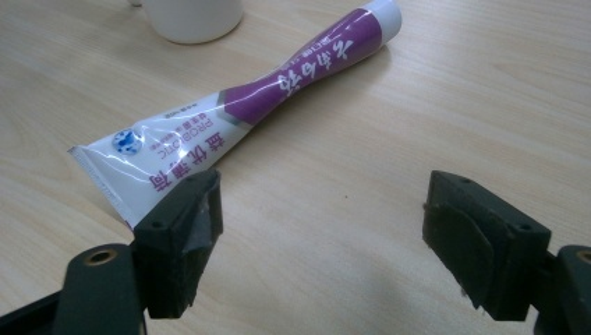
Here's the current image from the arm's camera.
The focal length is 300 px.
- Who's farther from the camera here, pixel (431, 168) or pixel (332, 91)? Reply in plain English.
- The more distant is pixel (332, 91).
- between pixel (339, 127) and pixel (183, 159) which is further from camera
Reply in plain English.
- Pixel (339, 127) is further away.
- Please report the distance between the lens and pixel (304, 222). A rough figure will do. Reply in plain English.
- I'd say 144 mm.
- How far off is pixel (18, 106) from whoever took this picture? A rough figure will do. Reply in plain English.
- Looks like 195 mm.
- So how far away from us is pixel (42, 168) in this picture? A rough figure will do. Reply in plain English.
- Close to 168 mm.
